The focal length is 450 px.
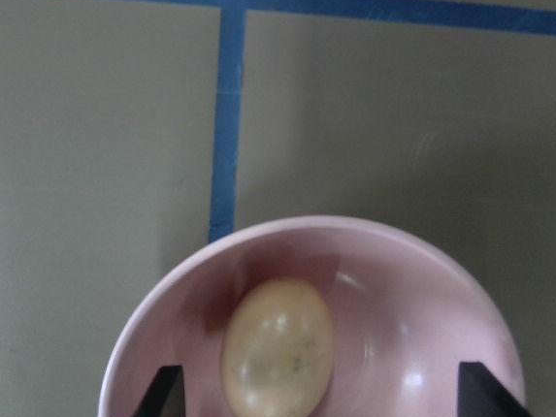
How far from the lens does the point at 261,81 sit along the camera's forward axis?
180 millimetres

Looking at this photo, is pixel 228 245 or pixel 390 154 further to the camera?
pixel 390 154

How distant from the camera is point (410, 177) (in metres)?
0.187

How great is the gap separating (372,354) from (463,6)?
5.82 inches

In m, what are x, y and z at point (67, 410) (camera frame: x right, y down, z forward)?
(-0.091, 0.087, 0.194)

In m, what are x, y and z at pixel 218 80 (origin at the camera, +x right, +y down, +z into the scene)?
(-0.024, -0.051, 0.179)

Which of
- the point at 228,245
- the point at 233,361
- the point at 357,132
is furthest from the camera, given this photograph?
the point at 357,132

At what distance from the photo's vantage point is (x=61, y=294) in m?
0.187

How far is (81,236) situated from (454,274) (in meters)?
0.143

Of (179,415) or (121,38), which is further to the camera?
(121,38)

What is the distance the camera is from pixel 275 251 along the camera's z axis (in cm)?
16.2

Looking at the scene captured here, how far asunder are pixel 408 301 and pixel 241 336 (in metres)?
0.065

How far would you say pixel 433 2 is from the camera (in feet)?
0.586

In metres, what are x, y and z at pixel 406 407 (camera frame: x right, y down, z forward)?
(0.053, 0.082, 0.183)

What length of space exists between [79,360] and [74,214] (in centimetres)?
6.3

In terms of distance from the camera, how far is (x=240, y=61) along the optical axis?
179 millimetres

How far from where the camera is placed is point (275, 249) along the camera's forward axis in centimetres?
16.0

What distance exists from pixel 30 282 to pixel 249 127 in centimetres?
11.1

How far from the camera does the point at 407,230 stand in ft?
0.623

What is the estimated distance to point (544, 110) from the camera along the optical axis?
186 mm

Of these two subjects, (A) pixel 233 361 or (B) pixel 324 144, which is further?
(B) pixel 324 144

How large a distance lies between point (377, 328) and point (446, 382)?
0.033m

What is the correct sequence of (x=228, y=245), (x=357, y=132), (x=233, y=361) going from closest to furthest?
(x=228, y=245), (x=233, y=361), (x=357, y=132)
